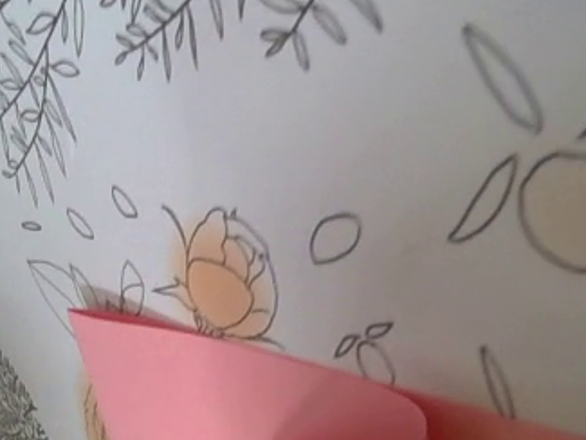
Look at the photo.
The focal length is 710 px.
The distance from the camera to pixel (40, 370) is 5.7 inches.
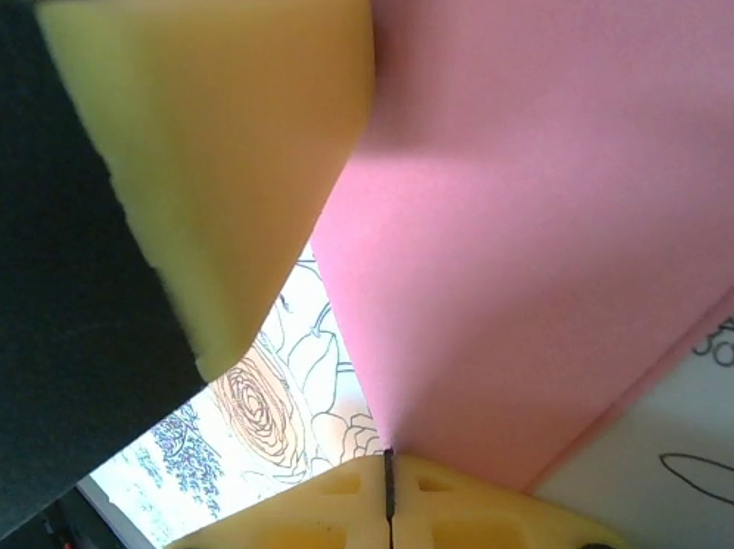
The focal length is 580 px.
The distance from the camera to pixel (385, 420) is 3.6 inches.
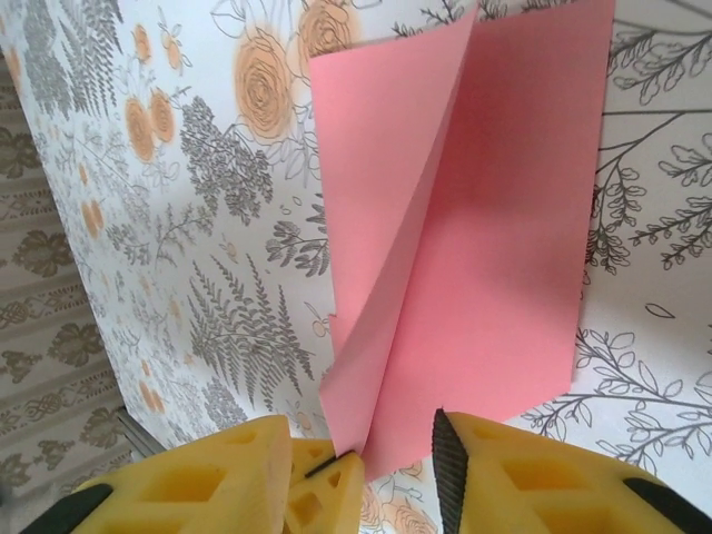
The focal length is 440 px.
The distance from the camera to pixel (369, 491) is 8.2 inches.
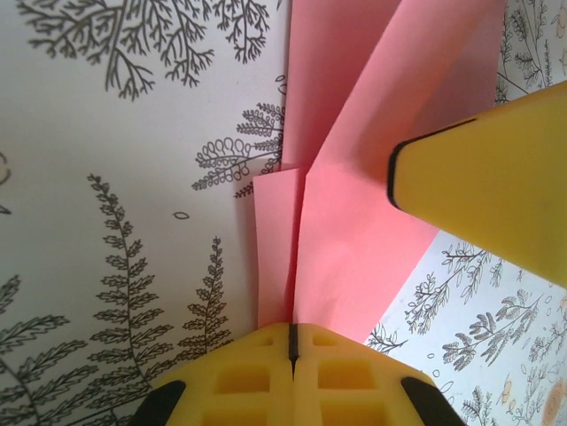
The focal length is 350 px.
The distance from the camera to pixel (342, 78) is 3.5 inches.
